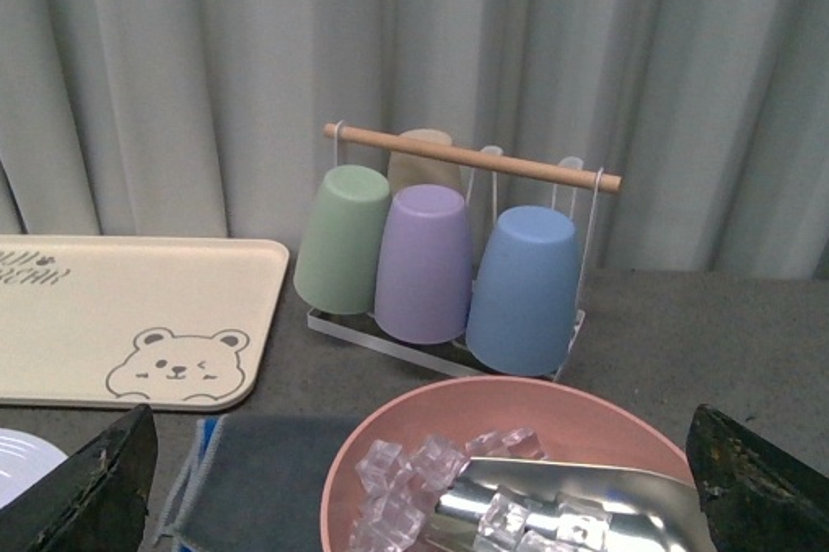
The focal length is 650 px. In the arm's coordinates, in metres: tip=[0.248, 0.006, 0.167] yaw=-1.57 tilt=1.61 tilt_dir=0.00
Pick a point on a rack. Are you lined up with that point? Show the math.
Rack: at (469, 158)
Spot straight below the gripper: below the picture
Gap right in the picture ≈ 0.079 m
Gap up in the picture ≈ 0.423 m
Picture right, in the arm's axes = (cos(yaw), sin(yaw)) = (cos(-1.57), sin(-1.57)) = (0.001, -1.000)
Picture up, in the arm's axes = (-sin(yaw), cos(yaw)) = (1.000, 0.001)
Move = gap right × picture right + gap up × picture up = 0.079 × (0.001, -1.000) + 0.423 × (1.000, 0.001) = (0.423, -0.079) m
New position = tip + move = (0.248, 0.006) + (0.423, -0.079) = (0.671, -0.073) m
Length of the move = √(0.423² + (-0.079)²) = 0.430 m
Lined up (within 0.02 m)? 0.430 ≥ 0.02, so no
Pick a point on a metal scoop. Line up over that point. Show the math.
Metal scoop: at (600, 530)
Spot straight below the gripper: below the picture
Gap right in the picture ≈ 0.104 m
Gap up in the picture ≈ 0.141 m
Picture right, in the arm's axes = (cos(yaw), sin(yaw)) = (cos(-1.57), sin(-1.57)) = (0.001, -1.000)
Picture up, in the arm's axes = (-sin(yaw), cos(yaw)) = (1.000, 0.001)
Move = gap right × picture right + gap up × picture up = 0.104 × (0.001, -1.000) + 0.141 × (1.000, 0.001) = (0.141, -0.104) m
New position = tip + move = (0.248, 0.006) + (0.141, -0.104) = (0.389, -0.098) m
Length of the move = √(0.141² + (-0.104)²) = 0.175 m
Lined up before the move (within 0.02 m)? 0.175 ≥ 0.02, so no
